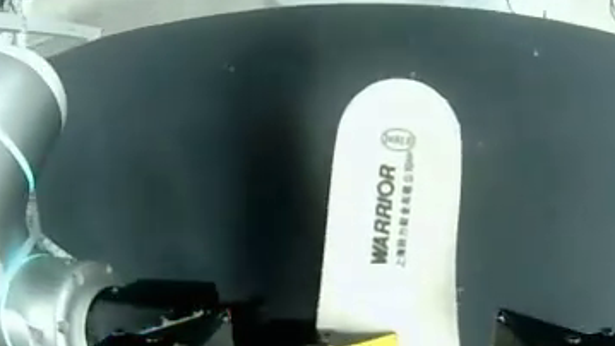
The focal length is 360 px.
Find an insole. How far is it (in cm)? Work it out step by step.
Location: (394, 233)
Edge pixels: (321, 277), (456, 277)
Size in the image = 456 - 321 = 135 px
Physical size ≈ 7.1 cm
Distance = focal length · physical size / size in the image = 360 · 7.1 / 135 = 18.9 cm
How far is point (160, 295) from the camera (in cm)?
18.4
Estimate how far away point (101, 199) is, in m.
0.381
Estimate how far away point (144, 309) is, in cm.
16.4
